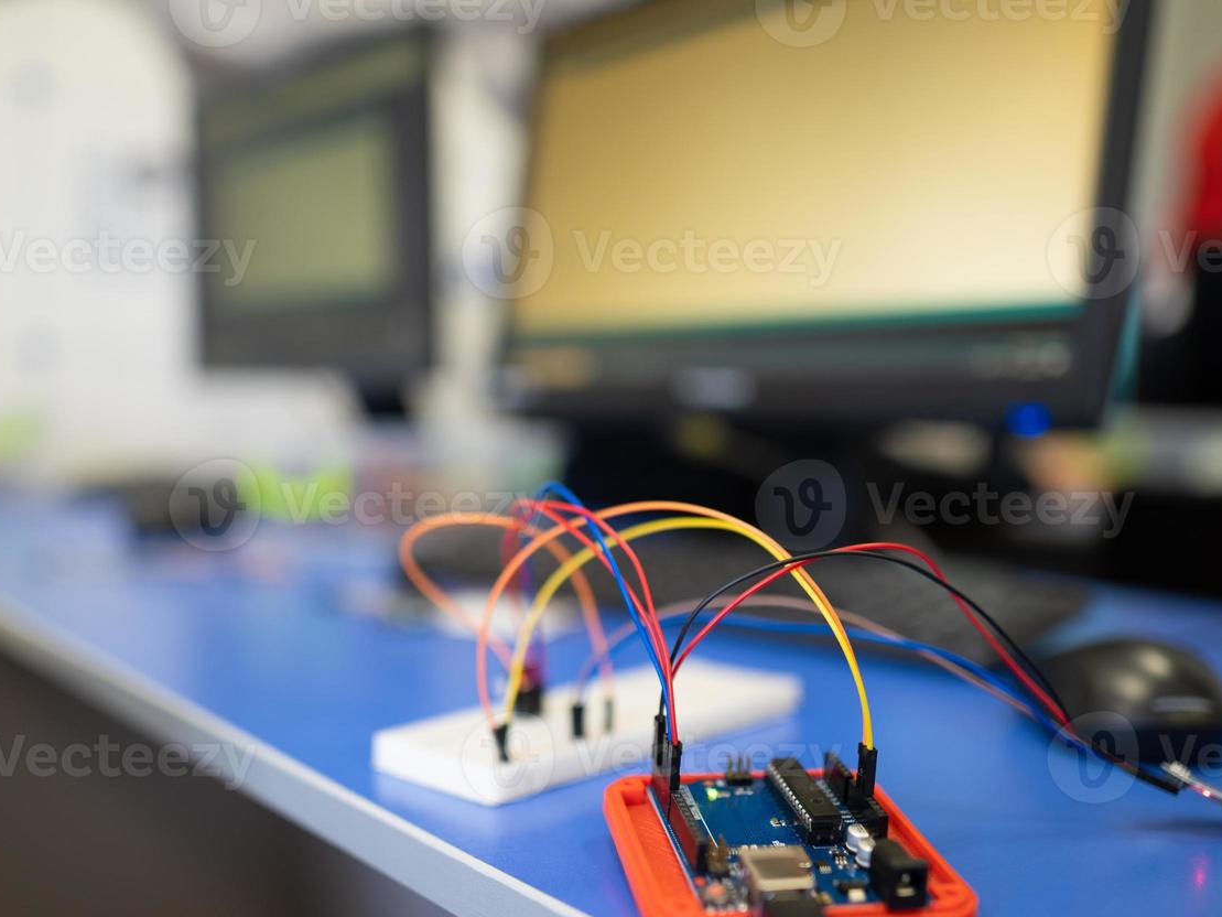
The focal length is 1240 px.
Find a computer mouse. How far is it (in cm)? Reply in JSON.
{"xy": [1143, 698], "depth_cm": 38.5}
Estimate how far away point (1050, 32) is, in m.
0.550
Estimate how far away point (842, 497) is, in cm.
67.7
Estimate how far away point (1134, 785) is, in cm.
38.0
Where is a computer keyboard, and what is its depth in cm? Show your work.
Pixel: (839, 583)
Endpoints: (415, 549), (1082, 607)
Size in the image = √((1082 - 415)² + (607 - 549)²) = 670 px
True size ≈ 29.8 cm
Depth = focal length · true size / size in the image = 1240 · 29.8 / 670 = 55.2 cm
